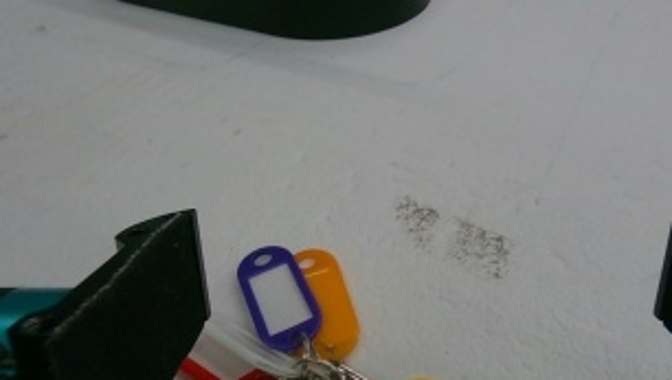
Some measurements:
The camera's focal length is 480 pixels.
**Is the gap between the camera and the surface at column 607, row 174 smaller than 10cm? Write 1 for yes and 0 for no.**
0

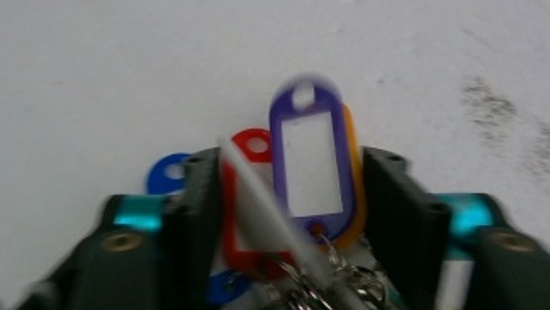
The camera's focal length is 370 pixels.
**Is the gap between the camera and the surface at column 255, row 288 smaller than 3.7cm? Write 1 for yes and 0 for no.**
0

